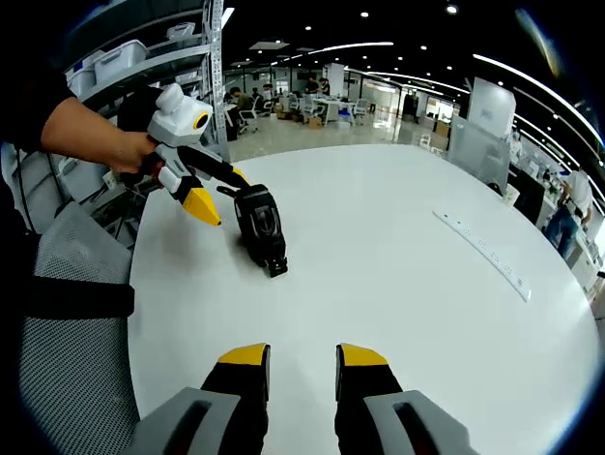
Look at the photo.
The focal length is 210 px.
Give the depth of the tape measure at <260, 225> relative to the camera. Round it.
Roughly 24 centimeters.
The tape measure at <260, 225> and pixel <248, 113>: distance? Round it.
Roughly 502 centimeters.
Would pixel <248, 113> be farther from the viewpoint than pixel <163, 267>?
Yes.
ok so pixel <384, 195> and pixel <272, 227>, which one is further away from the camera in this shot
Pixel <384, 195>.
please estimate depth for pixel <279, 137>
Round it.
Roughly 351 centimeters.
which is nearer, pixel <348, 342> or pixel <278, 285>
Pixel <348, 342>.
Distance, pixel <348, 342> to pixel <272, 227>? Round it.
Roughly 15 centimeters.
